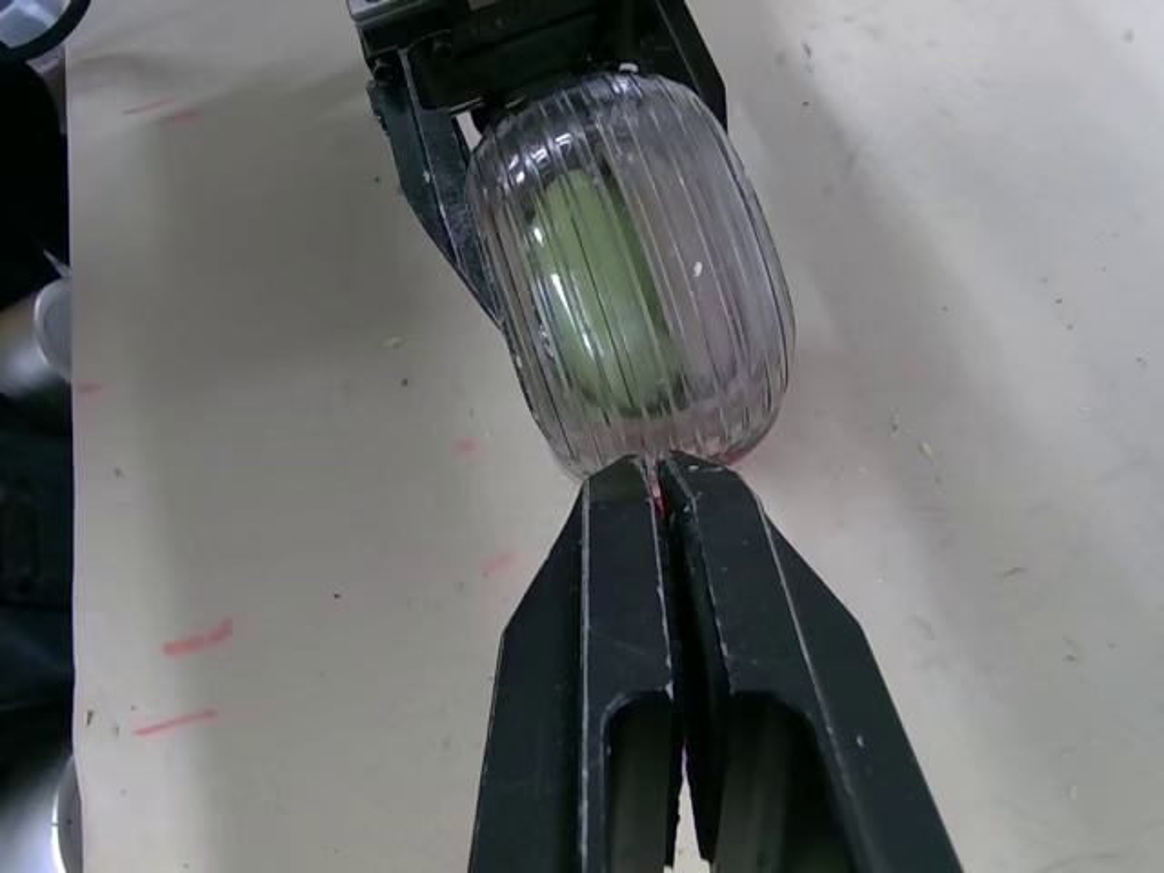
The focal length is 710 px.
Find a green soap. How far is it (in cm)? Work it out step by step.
Location: (615, 350)
Opposite edges: (555, 180), (639, 411)
Size in pixels = √((639 − 555)² + (411 − 180)²) = 246 px
True size ≈ 4.5 cm
Distance from the camera = focal length × true size / size in pixels = 710 × 4.5 / 246 = 13.0 cm
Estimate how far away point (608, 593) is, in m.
0.065
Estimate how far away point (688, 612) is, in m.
0.069
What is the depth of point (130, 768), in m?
0.185
